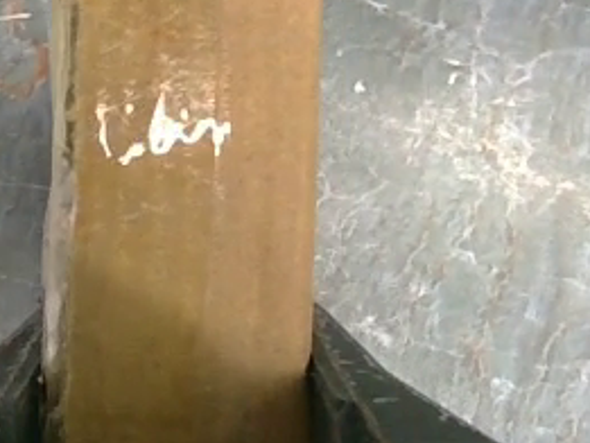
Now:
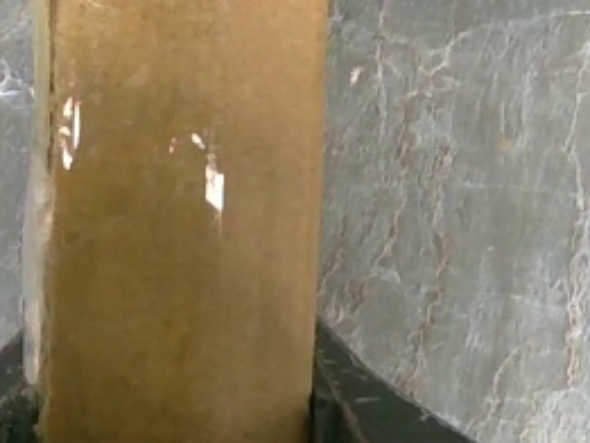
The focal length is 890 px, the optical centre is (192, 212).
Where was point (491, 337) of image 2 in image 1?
[545, 313]
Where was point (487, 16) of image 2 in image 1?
[563, 42]
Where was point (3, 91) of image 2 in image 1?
hidden
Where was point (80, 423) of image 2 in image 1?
moved
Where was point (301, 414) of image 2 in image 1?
on the gripper
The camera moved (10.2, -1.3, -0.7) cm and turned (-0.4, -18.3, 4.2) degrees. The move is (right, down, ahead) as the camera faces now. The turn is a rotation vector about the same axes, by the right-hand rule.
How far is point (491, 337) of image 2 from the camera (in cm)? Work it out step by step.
In image 1: (545, 313)
Lens distortion: small
Without the rotation = (545, 313) rotated by (0.4, 18.3, -4.2) degrees = (945, 284)
Disparity in x = 945 - 491 = 454 px
Pixels from centre = 945 - 192 = 753 px
Depth = (focal length × move right - pixels from centre × move ahead) / disparity = (890 × 10.2 - 753 × (-0.7)) / 454 = (9078 - (-527.1)) / 454 = 9605.1 / 454 = 21.2 cm
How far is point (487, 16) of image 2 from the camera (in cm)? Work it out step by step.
In image 1: (563, 42)
Lens distortion: small
Without the rotation = (563, 42) rotated by (0.4, 18.3, -4.2) degrees = (946, -47)
Disparity in x = 946 - 487 = 459 px
Pixels from centre = 946 - 192 = 754 px
Depth = (focal length × move right - pixels from centre × move ahead) / disparity = (890 × 10.2 - 754 × (-0.7)) / 459 = (9078 - (-527.8)) / 459 = 9605.8 / 459 = 20.9 cm
